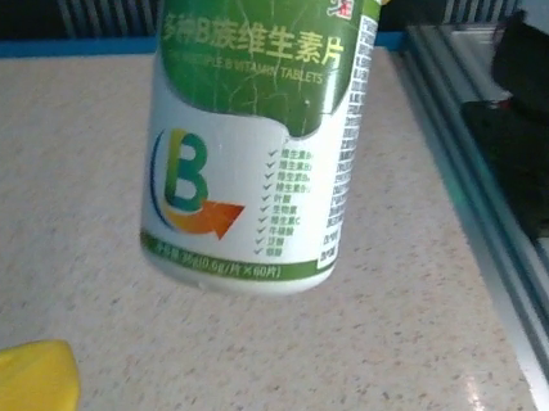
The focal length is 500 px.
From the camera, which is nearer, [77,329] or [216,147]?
[216,147]

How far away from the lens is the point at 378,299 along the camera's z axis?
1.245 ft

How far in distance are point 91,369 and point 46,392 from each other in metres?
0.29

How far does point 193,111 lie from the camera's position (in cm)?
10.0

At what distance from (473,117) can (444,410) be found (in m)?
0.33

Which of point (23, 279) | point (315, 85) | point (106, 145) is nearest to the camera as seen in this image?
point (315, 85)

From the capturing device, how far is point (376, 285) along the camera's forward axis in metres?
0.39

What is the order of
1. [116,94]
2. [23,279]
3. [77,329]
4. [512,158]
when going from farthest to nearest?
[116,94], [512,158], [23,279], [77,329]

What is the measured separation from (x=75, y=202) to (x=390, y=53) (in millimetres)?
458

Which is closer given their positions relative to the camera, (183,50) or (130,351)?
(183,50)

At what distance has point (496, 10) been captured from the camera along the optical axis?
69.1 cm

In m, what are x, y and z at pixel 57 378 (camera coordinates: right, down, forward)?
(-0.037, 0.029, 0.088)

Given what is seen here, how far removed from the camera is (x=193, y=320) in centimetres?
37.5

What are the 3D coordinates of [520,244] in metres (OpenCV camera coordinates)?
(0.208, 0.033, 0.410)

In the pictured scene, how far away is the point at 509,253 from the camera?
408mm

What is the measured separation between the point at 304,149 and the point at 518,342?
0.32 m

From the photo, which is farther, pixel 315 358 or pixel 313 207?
pixel 315 358

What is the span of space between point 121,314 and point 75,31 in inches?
19.17

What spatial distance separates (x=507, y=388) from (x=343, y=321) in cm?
11.8

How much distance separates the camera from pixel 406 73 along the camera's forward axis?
2.082ft

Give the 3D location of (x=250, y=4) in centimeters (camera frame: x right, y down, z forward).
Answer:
(-0.4, -3.7, 9.2)

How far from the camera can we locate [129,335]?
0.37 m

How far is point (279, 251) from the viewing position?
0.11 m
